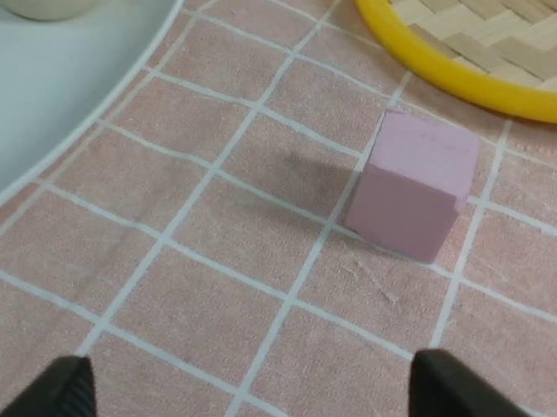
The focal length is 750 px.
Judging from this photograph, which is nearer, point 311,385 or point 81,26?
point 311,385

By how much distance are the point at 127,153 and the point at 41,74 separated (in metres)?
0.051

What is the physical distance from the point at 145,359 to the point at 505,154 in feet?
0.588

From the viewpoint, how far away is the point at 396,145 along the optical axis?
10.25 inches

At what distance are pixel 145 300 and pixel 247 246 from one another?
4.3 centimetres

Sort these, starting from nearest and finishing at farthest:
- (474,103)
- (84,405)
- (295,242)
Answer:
(84,405)
(295,242)
(474,103)

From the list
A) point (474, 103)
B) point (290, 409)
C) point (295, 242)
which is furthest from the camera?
point (474, 103)

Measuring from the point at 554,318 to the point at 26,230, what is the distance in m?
0.183

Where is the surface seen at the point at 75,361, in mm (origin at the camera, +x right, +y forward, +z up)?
(-30, 110, -23)

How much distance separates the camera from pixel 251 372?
22.9 centimetres

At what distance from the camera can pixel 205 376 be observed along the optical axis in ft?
0.738

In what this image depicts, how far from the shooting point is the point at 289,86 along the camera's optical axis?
325mm

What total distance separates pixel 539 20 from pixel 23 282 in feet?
0.902

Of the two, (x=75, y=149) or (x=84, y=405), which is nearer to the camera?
(x=84, y=405)

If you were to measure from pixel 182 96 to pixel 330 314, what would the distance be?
0.382ft

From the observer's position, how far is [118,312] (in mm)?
233

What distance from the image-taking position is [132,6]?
0.326 metres

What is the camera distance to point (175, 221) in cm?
26.2

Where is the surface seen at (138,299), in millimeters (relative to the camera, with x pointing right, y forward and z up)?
(-45, 238, -29)

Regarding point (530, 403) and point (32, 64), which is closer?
point (530, 403)

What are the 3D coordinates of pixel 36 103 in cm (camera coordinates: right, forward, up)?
(-9.3, 28.4, 4.1)

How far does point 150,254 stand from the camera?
25.1 cm

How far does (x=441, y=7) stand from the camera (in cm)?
38.1
